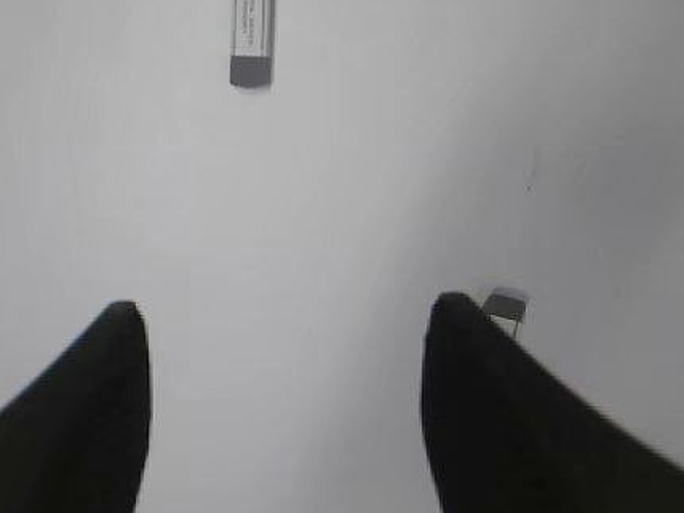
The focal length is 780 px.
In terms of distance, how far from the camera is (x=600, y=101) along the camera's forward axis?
32.5cm

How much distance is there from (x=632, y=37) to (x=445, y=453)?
0.259 meters

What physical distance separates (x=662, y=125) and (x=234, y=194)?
0.588ft

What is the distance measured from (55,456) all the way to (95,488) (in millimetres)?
18

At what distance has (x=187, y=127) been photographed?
1.090ft

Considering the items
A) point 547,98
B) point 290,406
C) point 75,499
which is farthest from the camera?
point 290,406

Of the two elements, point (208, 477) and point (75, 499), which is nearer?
point (75, 499)

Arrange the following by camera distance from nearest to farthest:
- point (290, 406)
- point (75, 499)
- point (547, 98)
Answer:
point (75, 499), point (547, 98), point (290, 406)

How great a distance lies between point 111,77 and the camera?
32.9cm

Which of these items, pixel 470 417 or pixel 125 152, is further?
pixel 125 152

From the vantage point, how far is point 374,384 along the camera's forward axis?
35.0 cm

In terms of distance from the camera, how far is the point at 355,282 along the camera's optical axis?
342mm

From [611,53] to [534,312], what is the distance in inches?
4.39

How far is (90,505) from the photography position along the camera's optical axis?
93mm

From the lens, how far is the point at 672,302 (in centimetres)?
33.9

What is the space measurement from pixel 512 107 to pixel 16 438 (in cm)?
28.0

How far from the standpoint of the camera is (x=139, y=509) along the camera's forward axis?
0.365m

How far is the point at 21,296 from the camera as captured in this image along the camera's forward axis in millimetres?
348

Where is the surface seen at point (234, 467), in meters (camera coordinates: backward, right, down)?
(-0.360, -0.049, 0.094)

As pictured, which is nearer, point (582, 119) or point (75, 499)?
point (75, 499)

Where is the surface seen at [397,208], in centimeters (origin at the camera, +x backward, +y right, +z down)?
(-33.6, 2.4, -2.1)

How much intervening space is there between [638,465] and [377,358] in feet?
0.884

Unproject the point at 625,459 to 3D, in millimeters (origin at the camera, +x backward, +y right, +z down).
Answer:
(-81, 28, 20)
